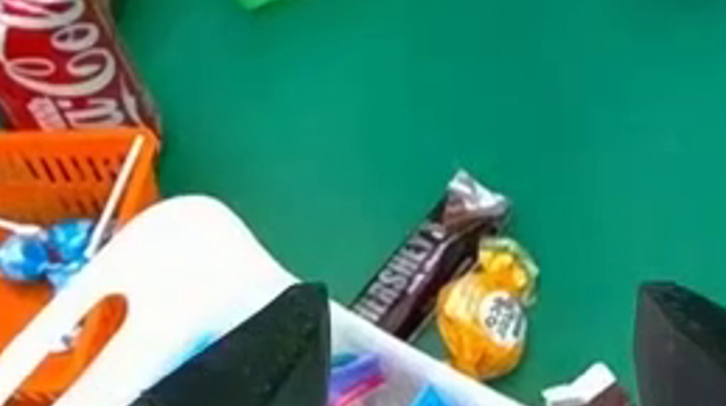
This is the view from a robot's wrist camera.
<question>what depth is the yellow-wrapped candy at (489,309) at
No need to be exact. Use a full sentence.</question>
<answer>From the viewpoint of this photo, the yellow-wrapped candy at (489,309) is 31 cm away.</answer>
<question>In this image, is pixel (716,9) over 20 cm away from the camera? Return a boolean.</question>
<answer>true</answer>
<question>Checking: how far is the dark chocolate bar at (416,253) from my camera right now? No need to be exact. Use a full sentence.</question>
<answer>The dark chocolate bar at (416,253) is at a depth of 36 cm.</answer>
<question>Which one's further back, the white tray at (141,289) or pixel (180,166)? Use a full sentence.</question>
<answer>Of the white tray at (141,289) and pixel (180,166), the one sitting further away is pixel (180,166).</answer>
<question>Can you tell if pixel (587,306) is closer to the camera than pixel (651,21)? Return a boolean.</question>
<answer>true</answer>
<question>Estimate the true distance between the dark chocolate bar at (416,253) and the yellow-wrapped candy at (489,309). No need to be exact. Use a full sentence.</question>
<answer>The distance from the dark chocolate bar at (416,253) to the yellow-wrapped candy at (489,309) is 5 cm.</answer>
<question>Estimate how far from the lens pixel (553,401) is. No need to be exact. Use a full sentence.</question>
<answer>Relative to the camera, pixel (553,401) sits at a depth of 31 cm.</answer>
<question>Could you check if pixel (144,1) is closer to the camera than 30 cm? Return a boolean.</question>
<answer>false</answer>
